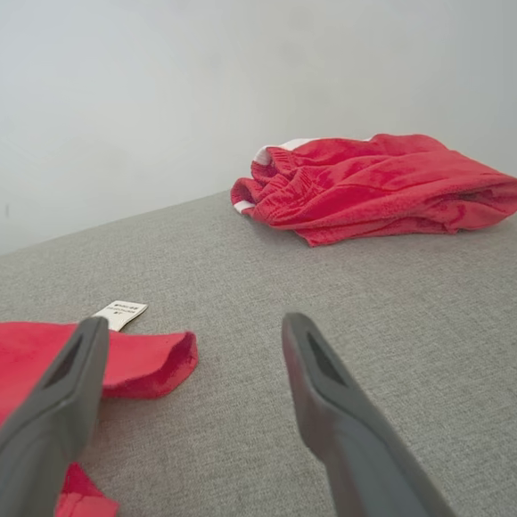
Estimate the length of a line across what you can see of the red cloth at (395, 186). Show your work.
Real size: about 21.0 cm
Endpoints: (231, 197), (515, 179)
Size in the image = sqrt((515 - 231)^2 + (197 - 179)^2) = 285 px
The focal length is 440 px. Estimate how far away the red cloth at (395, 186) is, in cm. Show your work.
Distance from the camera = focal length * real size / size in the image = 440 * 21.0 / 285 = 32.4 cm
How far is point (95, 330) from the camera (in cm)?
10.5
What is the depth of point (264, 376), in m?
0.219
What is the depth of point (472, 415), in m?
0.183
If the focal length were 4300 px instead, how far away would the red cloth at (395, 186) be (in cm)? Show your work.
Distance from the camera = focal length * real size / size in the image = 4300 * 21.0 / 285 = 316.8 cm
